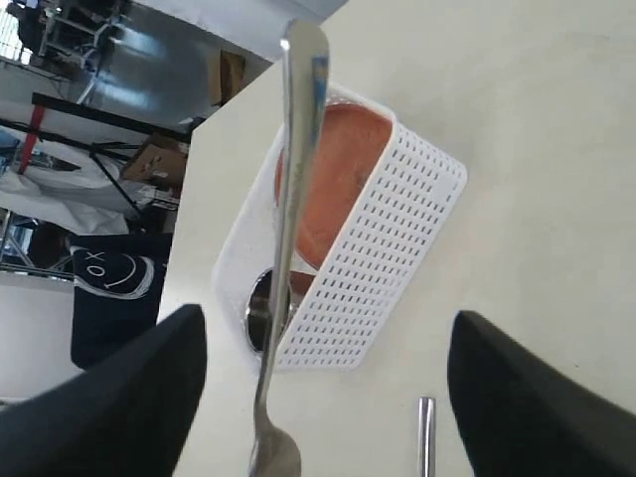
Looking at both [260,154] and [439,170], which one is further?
[260,154]

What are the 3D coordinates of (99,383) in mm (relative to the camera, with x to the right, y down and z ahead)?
(-34, 26, 78)

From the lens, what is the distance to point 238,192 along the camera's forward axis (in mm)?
694

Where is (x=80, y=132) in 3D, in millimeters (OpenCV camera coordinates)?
(-1442, -526, 3018)

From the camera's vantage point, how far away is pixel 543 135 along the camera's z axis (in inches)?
12.89

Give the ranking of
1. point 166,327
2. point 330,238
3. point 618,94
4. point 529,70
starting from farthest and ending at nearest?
point 330,238 → point 529,70 → point 618,94 → point 166,327

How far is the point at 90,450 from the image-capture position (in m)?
0.06

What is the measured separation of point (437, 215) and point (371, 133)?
0.272ft

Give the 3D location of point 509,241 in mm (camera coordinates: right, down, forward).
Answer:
(127, 15, 326)

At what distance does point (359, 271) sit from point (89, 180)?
3.26m

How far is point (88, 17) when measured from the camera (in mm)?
5146

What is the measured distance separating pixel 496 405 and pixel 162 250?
1.29 m

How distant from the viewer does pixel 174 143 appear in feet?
9.82

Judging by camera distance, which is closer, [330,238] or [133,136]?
[330,238]

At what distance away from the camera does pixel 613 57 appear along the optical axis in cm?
30.2

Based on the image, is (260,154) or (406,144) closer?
(406,144)

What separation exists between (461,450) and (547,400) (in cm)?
27.0

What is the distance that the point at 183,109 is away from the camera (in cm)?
333.9

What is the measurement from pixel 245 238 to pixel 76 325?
66.9cm

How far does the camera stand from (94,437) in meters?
0.06

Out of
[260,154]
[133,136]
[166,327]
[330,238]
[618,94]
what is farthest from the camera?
[133,136]

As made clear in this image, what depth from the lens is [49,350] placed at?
2.76 metres

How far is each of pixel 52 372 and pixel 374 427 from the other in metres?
2.84
